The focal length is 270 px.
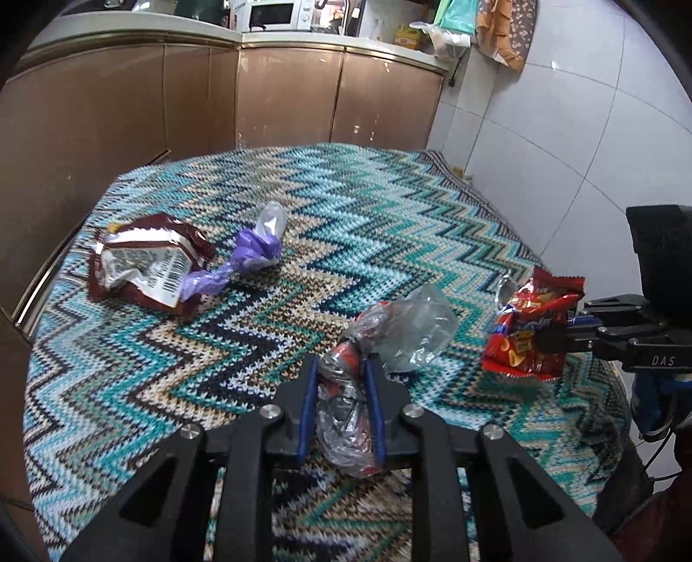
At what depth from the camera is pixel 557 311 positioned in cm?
11.1

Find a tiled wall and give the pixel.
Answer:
[562, 130]

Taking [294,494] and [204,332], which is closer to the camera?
[294,494]

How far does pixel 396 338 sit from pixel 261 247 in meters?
0.111

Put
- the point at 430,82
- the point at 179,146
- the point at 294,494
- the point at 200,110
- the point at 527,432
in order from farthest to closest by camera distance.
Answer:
the point at 430,82, the point at 200,110, the point at 179,146, the point at 527,432, the point at 294,494

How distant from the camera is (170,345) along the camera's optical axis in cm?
14.3

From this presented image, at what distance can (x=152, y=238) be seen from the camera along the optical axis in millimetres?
155

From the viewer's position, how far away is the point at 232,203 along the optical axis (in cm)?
26.2

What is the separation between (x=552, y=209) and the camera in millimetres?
553

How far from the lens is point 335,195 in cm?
30.3

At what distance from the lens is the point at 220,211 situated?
24.9 centimetres

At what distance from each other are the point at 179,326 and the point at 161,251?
0.057 meters

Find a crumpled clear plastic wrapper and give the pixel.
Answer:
(389, 337)

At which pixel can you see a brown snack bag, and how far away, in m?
(147, 264), 0.159 m

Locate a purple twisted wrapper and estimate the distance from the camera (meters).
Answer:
(255, 251), 0.175 meters

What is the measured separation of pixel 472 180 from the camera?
958 mm

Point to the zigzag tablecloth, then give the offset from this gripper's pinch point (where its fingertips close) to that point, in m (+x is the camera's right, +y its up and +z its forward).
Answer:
(346, 225), offset (0.005, 0.101, 0.132)

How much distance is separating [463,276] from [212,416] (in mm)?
237

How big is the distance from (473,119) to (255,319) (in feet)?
3.792

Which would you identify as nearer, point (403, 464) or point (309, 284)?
point (403, 464)

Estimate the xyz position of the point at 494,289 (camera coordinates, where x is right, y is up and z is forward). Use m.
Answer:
(0.151, 0.001, 0.233)

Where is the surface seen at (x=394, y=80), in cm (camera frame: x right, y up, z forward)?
(22.6, 90.9, 86.5)
